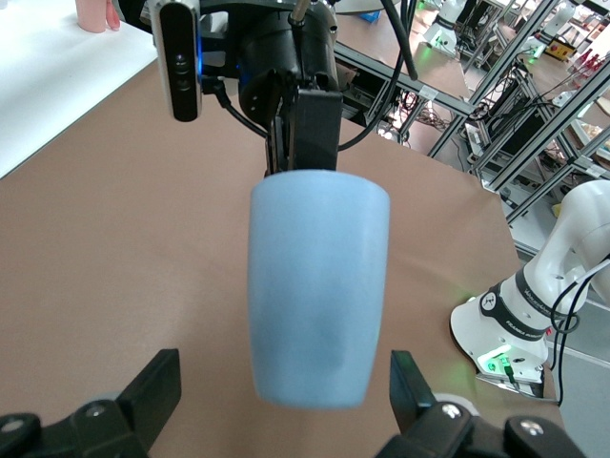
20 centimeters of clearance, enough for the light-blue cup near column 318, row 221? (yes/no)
Yes.
